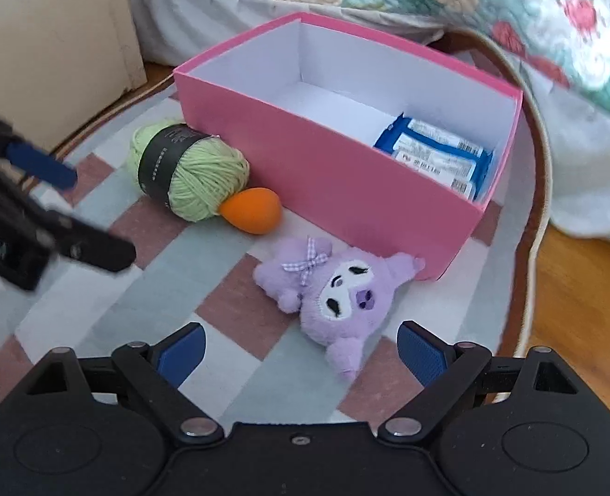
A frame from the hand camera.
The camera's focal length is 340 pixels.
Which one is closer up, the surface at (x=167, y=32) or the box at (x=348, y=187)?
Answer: The box at (x=348, y=187), it seems.
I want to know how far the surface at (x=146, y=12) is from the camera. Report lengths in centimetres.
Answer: 41.2 centimeters from the camera.
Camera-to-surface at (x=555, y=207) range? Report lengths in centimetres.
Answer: The depth is 32.4 centimeters.
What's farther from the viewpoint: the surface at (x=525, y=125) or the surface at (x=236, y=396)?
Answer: The surface at (x=525, y=125), it's more distant.
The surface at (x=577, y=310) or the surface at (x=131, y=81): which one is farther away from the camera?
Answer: The surface at (x=131, y=81) is further.
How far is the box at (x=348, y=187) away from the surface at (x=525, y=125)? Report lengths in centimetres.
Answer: About 23.5 centimeters apart.
